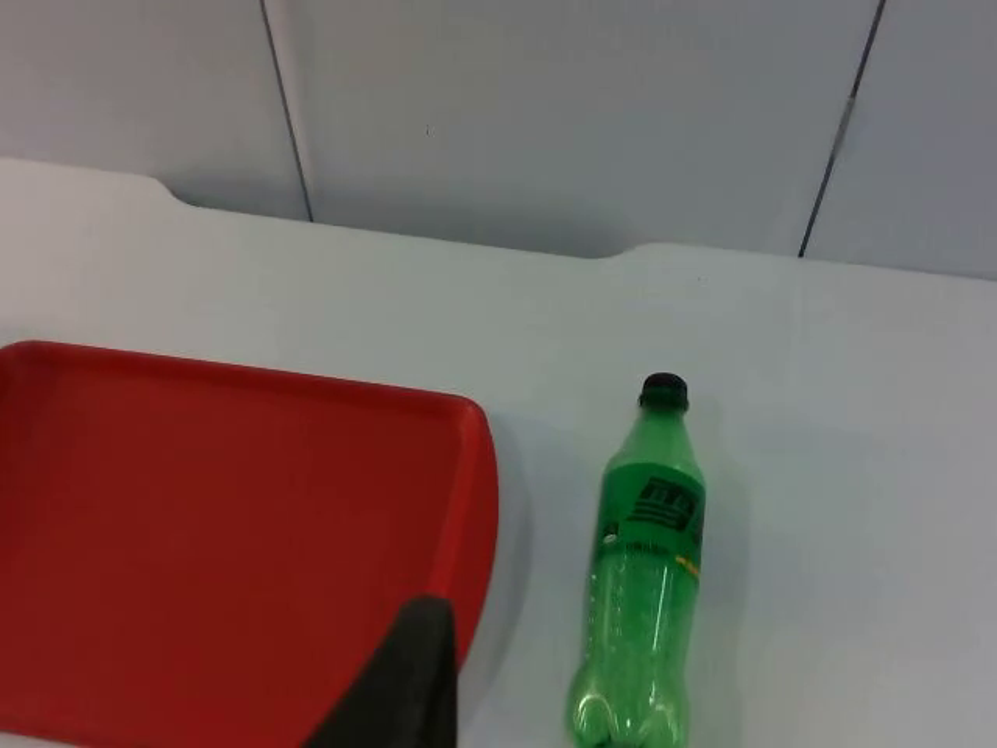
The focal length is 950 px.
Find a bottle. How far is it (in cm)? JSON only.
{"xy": [628, 700], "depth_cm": 47.1}
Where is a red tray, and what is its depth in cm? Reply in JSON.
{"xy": [220, 530], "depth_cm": 58.6}
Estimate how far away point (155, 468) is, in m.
0.615
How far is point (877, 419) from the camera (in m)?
0.633
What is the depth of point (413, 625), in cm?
10.5
